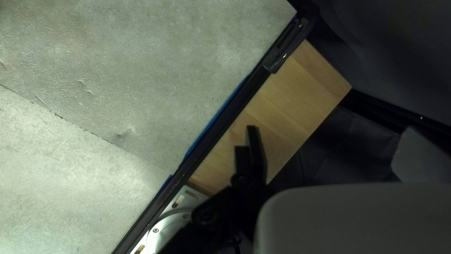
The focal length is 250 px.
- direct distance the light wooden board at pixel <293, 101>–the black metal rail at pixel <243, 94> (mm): 92
